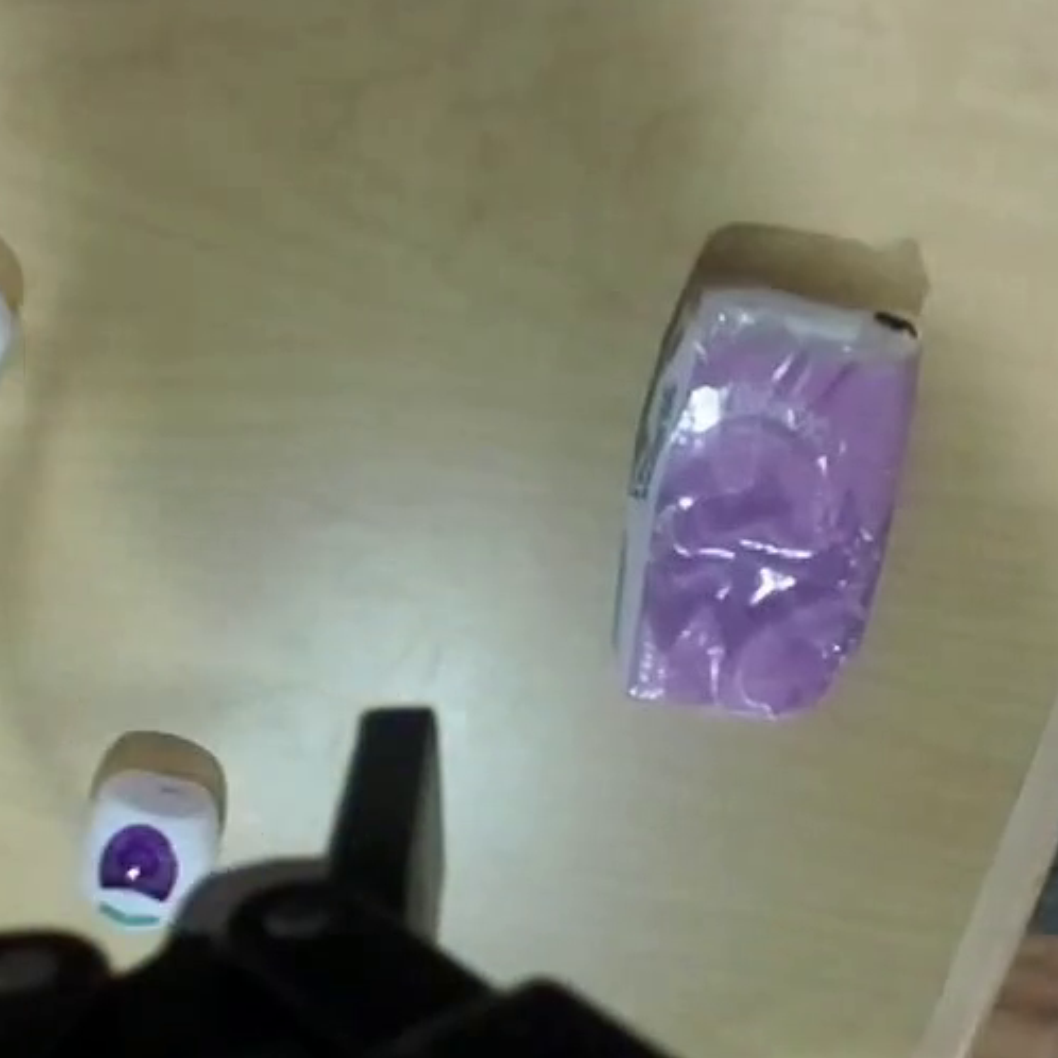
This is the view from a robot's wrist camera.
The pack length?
Probably 114 mm.
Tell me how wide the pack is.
65 mm wide.
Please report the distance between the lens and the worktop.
Roughly 367 mm.
